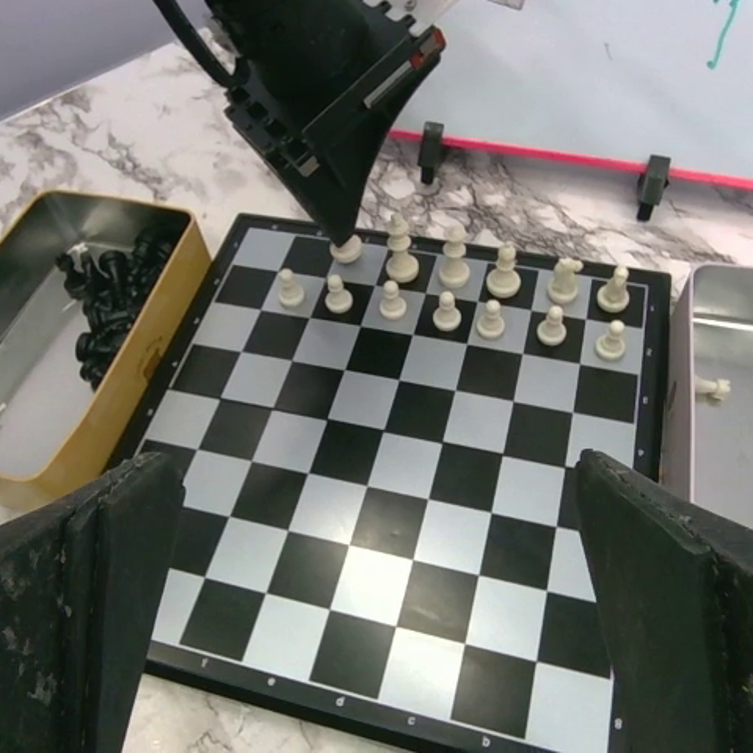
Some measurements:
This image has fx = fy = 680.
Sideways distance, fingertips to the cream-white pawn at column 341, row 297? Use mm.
28 mm left
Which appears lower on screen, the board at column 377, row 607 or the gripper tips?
the board at column 377, row 607
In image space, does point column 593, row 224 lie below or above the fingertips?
above
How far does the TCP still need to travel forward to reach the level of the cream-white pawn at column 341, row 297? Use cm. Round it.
~22 cm
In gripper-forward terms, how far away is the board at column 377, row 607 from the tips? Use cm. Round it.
~4 cm
